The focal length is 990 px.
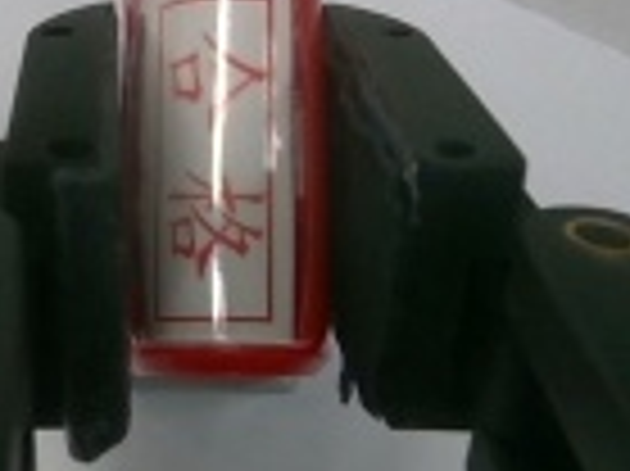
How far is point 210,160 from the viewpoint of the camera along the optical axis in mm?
103

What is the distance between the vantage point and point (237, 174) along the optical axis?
0.103 metres

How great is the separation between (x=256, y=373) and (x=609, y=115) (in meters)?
0.072

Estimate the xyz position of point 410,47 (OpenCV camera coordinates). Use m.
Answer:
(0.010, -0.020, 0.107)

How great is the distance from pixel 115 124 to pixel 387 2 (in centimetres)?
6.5

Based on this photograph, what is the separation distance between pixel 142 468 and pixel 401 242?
6.0cm

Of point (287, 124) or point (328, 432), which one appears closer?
point (287, 124)

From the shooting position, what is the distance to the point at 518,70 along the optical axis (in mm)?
146

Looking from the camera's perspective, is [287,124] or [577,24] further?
[577,24]

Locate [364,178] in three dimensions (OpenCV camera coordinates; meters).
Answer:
(0.004, -0.005, 0.095)

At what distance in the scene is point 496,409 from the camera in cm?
8.9

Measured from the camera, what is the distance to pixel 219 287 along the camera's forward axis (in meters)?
0.102

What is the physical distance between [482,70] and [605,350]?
80 mm

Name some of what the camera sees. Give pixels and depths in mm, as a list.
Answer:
- red stamp (224, 160): 103 mm

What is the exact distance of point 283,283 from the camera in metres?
0.104

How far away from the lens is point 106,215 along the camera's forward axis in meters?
0.083

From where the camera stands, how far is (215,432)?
13.2cm

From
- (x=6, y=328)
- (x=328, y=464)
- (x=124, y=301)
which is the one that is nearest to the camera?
(x=6, y=328)
